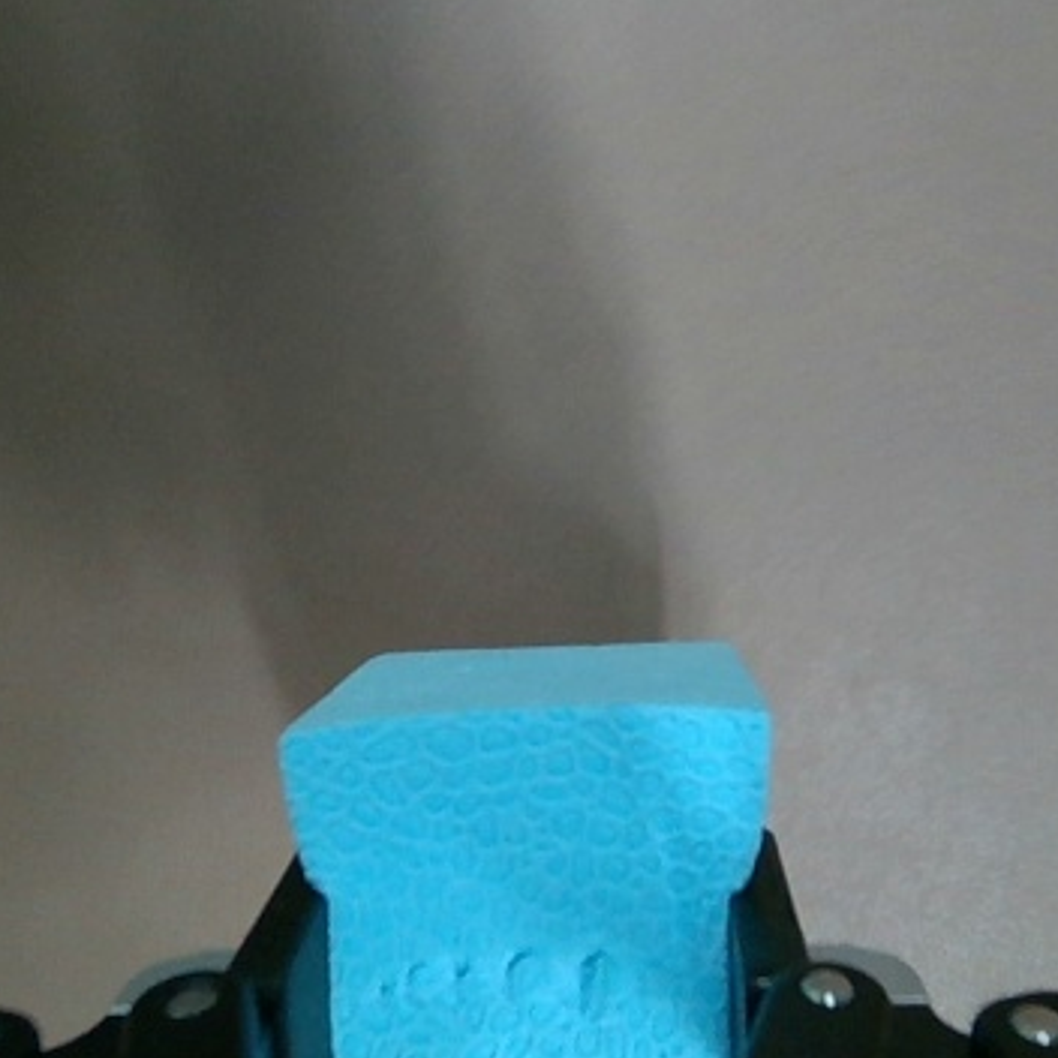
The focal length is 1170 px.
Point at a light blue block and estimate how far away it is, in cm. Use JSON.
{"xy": [527, 825], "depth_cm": 12.9}
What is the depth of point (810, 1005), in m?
0.11
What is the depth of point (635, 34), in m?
0.22
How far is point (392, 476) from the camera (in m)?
0.23
